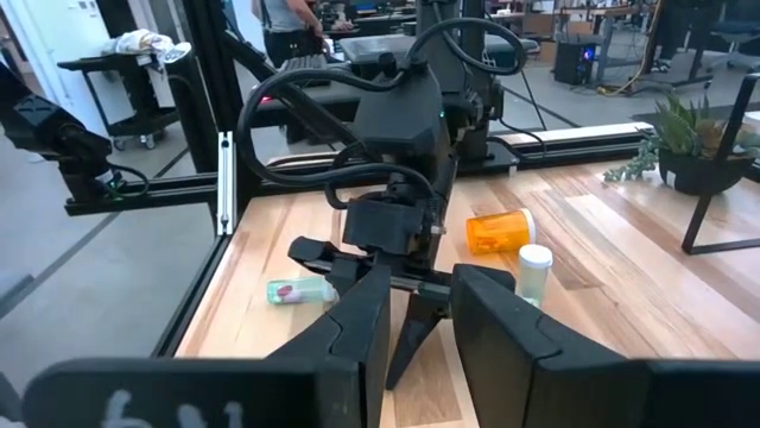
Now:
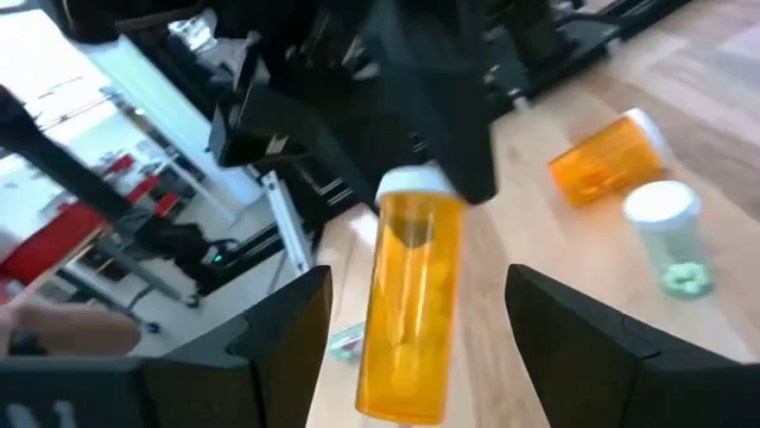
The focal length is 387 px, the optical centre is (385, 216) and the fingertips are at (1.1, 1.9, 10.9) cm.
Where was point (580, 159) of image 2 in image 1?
[487, 225]
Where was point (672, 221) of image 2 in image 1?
[541, 266]
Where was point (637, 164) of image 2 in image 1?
[516, 241]
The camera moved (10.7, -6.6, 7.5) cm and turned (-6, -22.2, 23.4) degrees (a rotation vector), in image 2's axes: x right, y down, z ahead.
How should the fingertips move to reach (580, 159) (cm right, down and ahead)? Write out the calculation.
Same point in image 1: (487, 225)
Lens distortion: small
Corrected for the turn = (487, 225) rotated by (6, 22.2, -23.4) degrees = (658, 97)
Parallax in x = 658 − 580 = 78 px
Pixels from centre = 658 − 385 = 273 px
Depth = (focal length × move right − pixels from centre × move ahead) ÷ parallax = (387 × 10.7 − 273 × 7.5) ÷ 78 = (4140.9 − 2047.5) ÷ 78 = 2093.4 ÷ 78 = 26.8 cm
Right of the camera = (x − centre x) × depth ÷ focal length = (580 − 385) × 26.8 ÷ 387 = 13.5 cm
Down from the camera = (y − centre y) × depth ÷ focal length = (159 − 216) × 26.8 ÷ 387 = -3.9 cm
Offset = (right, down, depth) − fingertips = (13.5, -3.9, 26.8) − (1.1, 1.9, 10.9) = (12.4, -5.8, 15.9) cm
Between the fingers? no
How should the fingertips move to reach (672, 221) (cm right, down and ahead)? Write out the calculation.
Same point in image 1: (541, 266)
Lens distortion: small
Corrected for the turn = (541, 266) rotated by (6, 22.2, -23.4) degrees = (757, 112)
Parallax in y = 112 − 221 = -109 px
Pixels from centre = 112 − 216 = -104 px
Depth = (focal length × move down − pixels from centre × move ahead) ÷ parallax = (387 × (-6.6) − (-104) × 7.5) ÷ (-109) = (-2554.2 − (-780)) ÷ (-109) = -1774.2 ÷ (-109) = 16.3 cm
Right of the camera ≈ 12.3 cm
Down from the camera ≈ 0.2 cm
Offset = (right, down, depth) − fingertips = (12.3, 0.2, 16.3) − (1.1, 1.9, 10.9) = (11.2, -1.7, 5.4) cm
Between the fingers? no
